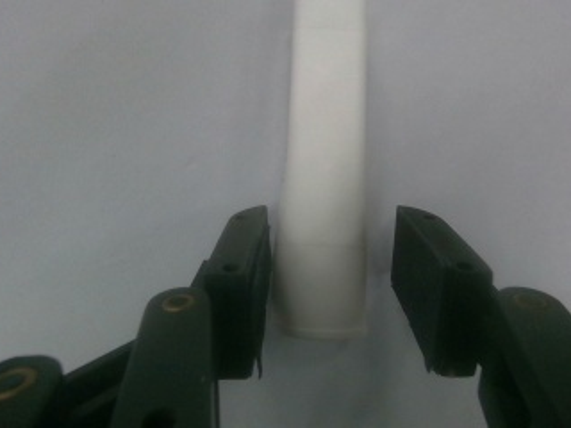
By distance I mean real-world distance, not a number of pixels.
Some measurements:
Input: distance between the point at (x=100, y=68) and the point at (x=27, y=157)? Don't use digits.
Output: Three centimetres.
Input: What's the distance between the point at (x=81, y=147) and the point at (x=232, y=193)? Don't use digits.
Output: Five centimetres.
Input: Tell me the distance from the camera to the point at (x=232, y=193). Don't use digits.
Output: Twelve centimetres.
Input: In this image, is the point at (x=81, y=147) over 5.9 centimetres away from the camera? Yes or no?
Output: Yes.
